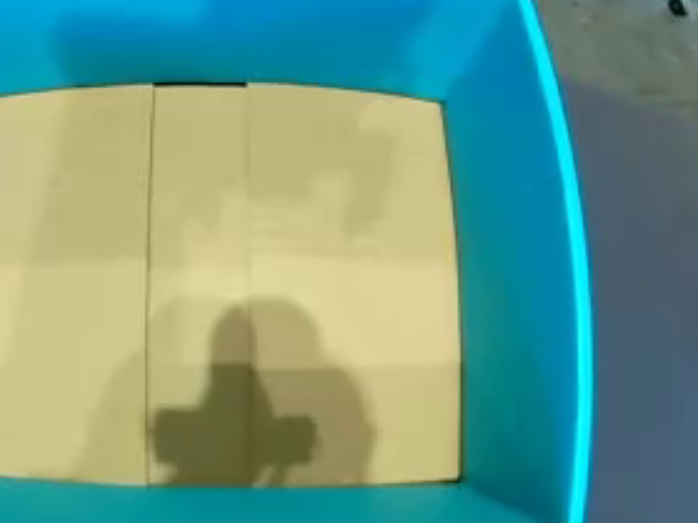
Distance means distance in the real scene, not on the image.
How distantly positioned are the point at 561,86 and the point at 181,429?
1.400ft

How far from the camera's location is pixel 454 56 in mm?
336

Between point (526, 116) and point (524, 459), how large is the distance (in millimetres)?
186

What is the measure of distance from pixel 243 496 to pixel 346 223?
18.9 centimetres

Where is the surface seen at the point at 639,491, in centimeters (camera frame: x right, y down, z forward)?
(26.8, 18.1, 38.6)

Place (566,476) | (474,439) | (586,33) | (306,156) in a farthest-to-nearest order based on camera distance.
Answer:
1. (586,33)
2. (306,156)
3. (474,439)
4. (566,476)

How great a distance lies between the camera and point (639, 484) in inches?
15.25

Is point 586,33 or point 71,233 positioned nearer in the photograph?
point 71,233

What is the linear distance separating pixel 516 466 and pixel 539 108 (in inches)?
7.69

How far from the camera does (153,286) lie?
0.323 meters

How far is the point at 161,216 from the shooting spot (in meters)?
0.333

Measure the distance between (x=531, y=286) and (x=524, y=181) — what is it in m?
0.058

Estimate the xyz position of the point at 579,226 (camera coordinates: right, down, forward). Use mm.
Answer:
(114, -21, 246)

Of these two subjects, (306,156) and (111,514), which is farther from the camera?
(306,156)

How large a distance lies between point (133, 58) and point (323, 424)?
27.4 cm

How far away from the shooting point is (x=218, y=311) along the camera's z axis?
12.98 inches

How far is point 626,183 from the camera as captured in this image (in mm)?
437

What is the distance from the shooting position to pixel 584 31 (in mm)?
1526

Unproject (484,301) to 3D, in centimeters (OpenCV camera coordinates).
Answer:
(8.8, 2.3, 33.6)

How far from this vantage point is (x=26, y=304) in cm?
30.1

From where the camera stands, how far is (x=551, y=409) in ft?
0.821

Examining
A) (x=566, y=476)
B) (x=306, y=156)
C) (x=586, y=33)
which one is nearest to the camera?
(x=566, y=476)
